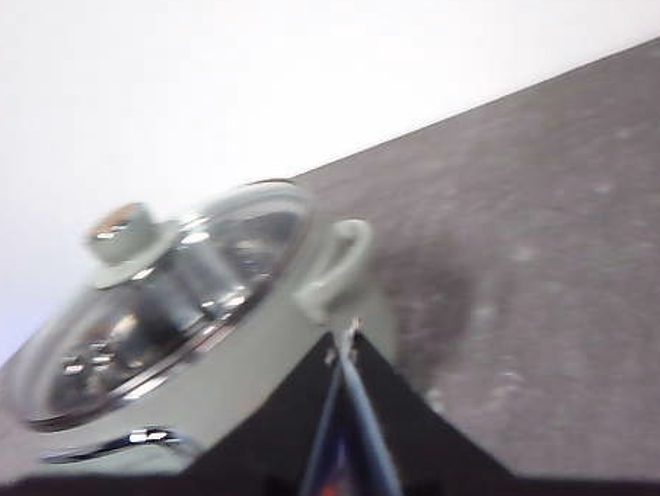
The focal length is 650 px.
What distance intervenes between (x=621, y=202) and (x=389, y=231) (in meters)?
0.231

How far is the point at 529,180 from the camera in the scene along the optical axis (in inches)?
23.34

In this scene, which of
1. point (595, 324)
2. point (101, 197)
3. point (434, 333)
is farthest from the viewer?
point (101, 197)

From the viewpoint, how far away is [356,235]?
1.341 feet

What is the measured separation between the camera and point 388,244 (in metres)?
0.637

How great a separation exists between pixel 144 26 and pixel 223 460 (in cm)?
88.7

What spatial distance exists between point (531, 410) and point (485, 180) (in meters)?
0.305

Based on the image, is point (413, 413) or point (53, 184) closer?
point (413, 413)

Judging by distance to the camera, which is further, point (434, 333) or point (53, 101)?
point (53, 101)

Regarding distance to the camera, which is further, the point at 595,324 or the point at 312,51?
the point at 312,51

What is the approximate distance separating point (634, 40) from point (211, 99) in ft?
1.783

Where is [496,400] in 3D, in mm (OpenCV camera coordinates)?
(101, 92, 401)

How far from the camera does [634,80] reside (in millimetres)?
637

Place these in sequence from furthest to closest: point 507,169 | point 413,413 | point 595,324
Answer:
point 507,169 > point 595,324 > point 413,413

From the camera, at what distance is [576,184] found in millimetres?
546

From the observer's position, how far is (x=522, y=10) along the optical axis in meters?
0.727

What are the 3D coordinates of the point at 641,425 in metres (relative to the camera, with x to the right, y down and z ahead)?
(0.158, 0.090, 0.335)

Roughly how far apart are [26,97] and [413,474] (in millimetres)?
1050

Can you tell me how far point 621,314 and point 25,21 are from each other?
862 millimetres

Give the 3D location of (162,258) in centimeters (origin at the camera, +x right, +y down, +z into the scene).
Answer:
(-10.8, 0.7, 42.7)

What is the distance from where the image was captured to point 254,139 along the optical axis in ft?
3.095

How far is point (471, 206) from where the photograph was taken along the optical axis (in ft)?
2.005

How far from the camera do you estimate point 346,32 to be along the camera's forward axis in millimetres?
807
